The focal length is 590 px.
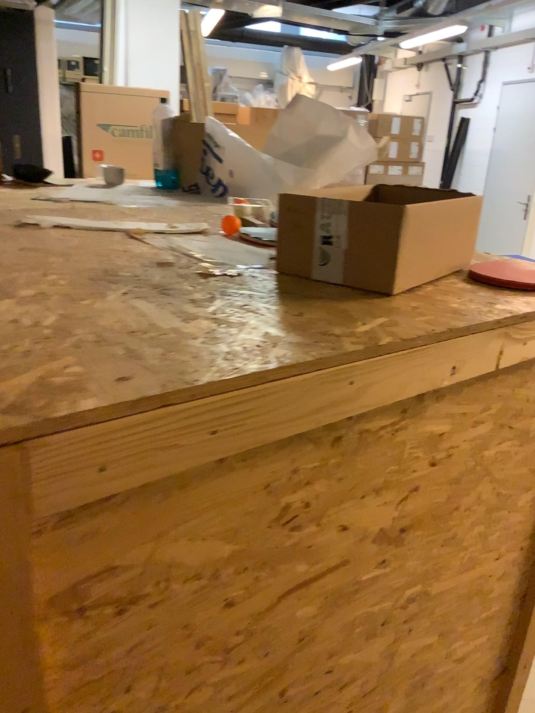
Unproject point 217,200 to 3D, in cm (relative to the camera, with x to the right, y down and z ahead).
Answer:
(-17, -50, 201)

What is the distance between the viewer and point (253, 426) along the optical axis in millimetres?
536

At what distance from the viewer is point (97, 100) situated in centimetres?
402

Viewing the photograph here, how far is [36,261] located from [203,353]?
0.45m

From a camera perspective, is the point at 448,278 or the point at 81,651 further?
the point at 448,278

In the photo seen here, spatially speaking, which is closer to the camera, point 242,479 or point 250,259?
point 242,479

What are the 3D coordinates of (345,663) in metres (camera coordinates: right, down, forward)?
(0.11, 0.43, 0.82)

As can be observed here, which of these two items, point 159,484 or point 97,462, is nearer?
point 97,462

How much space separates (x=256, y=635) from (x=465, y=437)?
38cm

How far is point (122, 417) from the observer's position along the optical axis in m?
0.45

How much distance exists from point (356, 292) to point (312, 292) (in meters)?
0.06

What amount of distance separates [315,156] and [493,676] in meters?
1.55

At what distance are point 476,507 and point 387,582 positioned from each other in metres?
0.20

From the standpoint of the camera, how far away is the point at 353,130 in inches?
78.3

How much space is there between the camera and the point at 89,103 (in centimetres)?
400

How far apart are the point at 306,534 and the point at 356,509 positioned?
0.08 meters

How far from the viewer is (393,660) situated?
904 mm

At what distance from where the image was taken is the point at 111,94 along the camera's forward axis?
403 centimetres

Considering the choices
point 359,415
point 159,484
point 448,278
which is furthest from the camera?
point 448,278

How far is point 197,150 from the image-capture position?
88.7 inches

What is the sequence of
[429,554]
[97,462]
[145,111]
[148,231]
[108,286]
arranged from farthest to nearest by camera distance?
1. [145,111]
2. [148,231]
3. [429,554]
4. [108,286]
5. [97,462]

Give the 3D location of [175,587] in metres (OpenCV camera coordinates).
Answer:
(-0.09, 0.23, 0.57)

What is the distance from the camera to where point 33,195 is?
167cm
